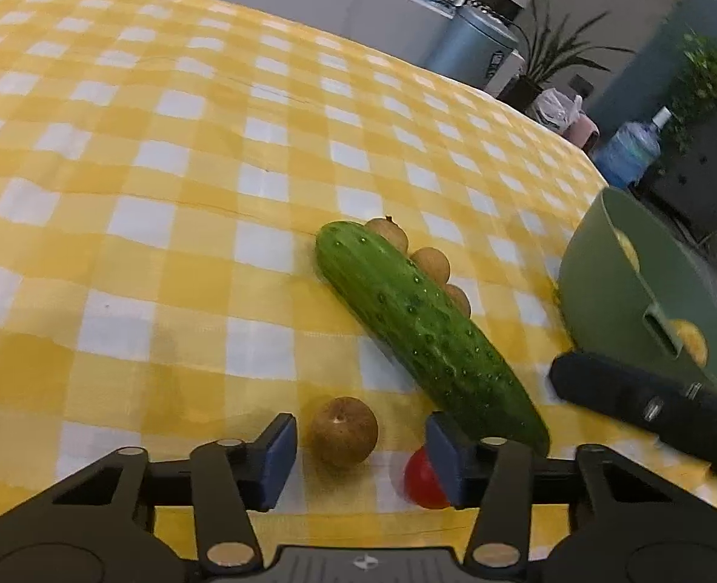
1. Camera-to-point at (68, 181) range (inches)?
7.3
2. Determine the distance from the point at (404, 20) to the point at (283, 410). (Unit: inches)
65.2
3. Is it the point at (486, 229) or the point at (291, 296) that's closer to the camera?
point at (291, 296)
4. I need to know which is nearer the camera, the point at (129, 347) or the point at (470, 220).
point at (129, 347)
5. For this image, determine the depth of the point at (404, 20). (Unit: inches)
56.9
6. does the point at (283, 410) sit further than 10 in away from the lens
No
